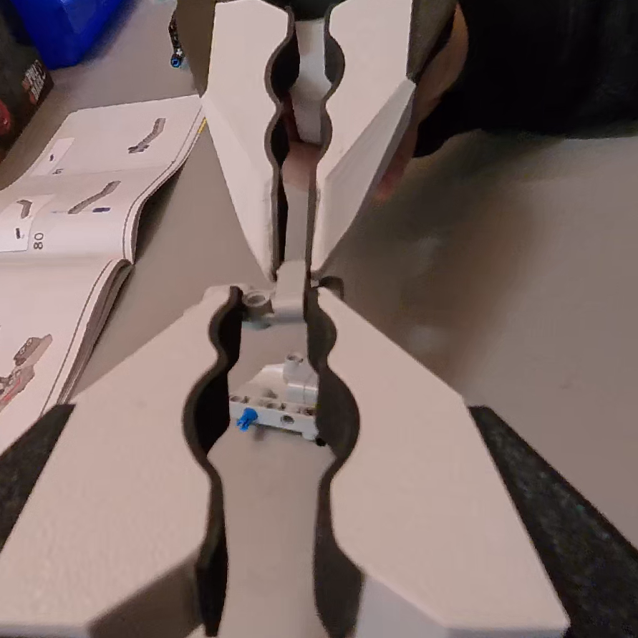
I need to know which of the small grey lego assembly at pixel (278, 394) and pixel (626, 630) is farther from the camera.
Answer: the small grey lego assembly at pixel (278, 394)
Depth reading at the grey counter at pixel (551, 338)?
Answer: 0.24 metres
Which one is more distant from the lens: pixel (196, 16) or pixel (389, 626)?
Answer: pixel (196, 16)
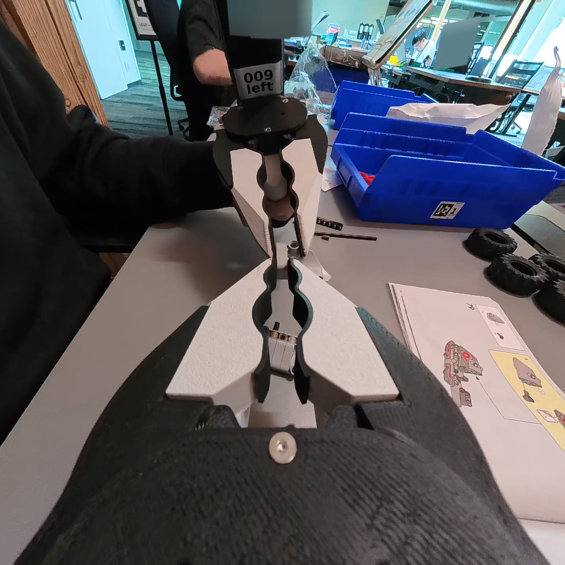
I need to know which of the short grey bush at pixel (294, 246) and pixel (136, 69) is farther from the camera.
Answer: pixel (136, 69)
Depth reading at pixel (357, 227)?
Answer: 0.36 metres
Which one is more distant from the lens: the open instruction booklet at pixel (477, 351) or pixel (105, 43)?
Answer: pixel (105, 43)
